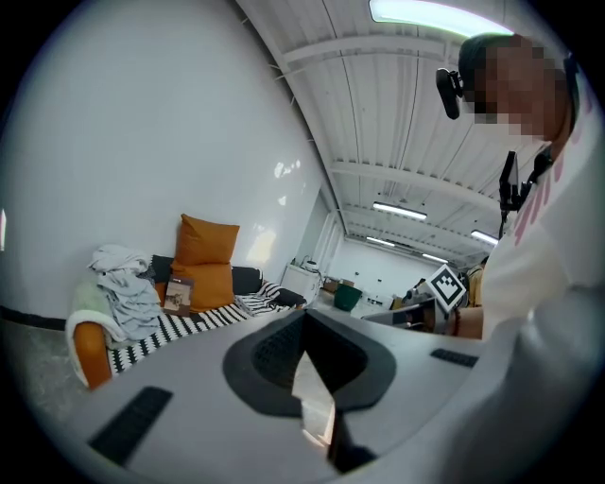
estimated depth of the surface at (370,241) = 456 centimeters
measured depth of the surface at (288,156) = 154 centimeters
the surface at (357,291) vs the surface at (428,179) farther = the surface at (357,291)
straight-line distance the surface at (370,241) to the surface at (288,156) = 404 centimeters
camera range to the surface at (321,227) = 355 centimeters
